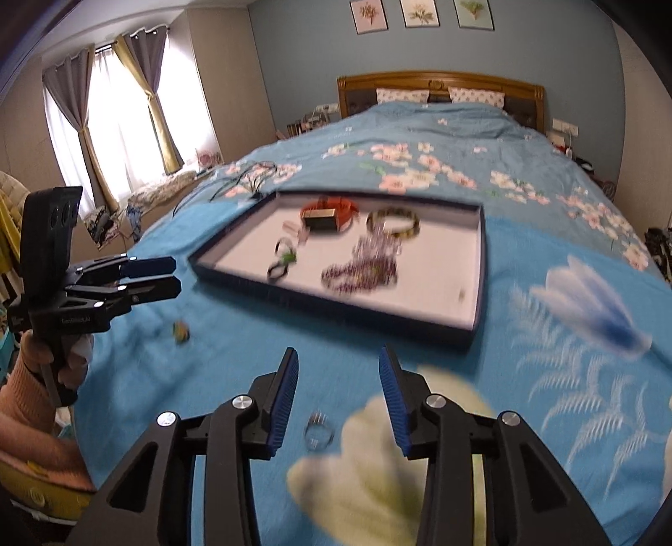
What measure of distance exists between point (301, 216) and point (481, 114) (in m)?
1.73

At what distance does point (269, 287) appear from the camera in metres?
0.21

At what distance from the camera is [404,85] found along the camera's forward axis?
5.094 feet

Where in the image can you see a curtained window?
(113,113)

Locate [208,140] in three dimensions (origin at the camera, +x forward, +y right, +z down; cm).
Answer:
(201.8, -128.1, -149.4)

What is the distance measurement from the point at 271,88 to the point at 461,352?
3126mm

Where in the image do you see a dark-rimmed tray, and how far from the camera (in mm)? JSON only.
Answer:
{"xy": [378, 318], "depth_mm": 172}

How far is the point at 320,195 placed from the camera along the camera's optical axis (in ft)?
1.13

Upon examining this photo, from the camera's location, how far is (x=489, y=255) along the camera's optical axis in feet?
0.75

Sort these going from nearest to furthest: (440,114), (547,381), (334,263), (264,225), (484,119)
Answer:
(547,381) < (334,263) < (264,225) < (484,119) < (440,114)

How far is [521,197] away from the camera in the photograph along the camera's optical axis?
49.8 cm

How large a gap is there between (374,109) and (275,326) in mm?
1995

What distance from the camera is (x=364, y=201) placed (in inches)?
12.50

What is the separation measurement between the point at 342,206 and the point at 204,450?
30.9 centimetres

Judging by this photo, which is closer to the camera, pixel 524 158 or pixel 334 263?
pixel 334 263

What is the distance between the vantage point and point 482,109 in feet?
4.00

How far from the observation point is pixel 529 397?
0.12 meters

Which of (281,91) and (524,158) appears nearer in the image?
(524,158)

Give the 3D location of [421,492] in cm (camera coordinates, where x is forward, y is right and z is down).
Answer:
(10.2, 4.5, 10.8)

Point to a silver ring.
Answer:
(318, 432)
